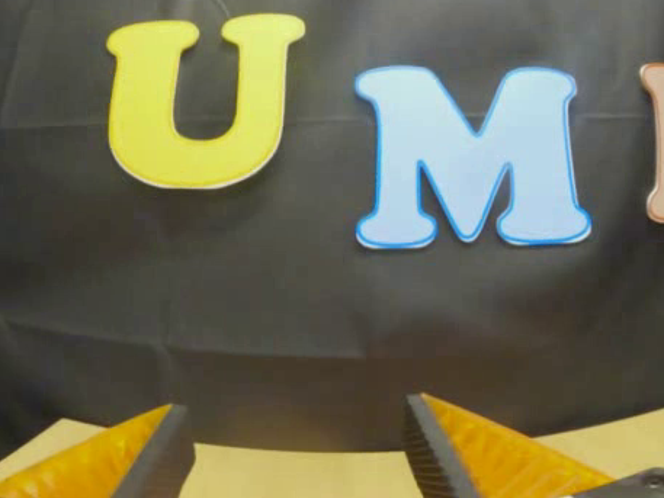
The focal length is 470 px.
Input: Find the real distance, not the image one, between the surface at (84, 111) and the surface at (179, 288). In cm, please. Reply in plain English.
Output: Just about 38.3 cm.
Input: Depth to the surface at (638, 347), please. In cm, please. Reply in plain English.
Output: Estimated at 69.5 cm.
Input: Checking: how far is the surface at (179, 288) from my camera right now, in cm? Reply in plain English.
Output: 68.5 cm.
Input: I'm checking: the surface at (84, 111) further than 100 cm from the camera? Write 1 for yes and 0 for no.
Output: 0
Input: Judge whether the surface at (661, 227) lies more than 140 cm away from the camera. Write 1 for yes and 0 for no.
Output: 0
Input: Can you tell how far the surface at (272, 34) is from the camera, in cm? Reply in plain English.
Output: The depth is 66.5 cm.
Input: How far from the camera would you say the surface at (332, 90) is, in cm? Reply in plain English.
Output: Around 66.7 cm.
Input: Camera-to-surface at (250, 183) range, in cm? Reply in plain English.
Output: I'd say 67.6 cm.
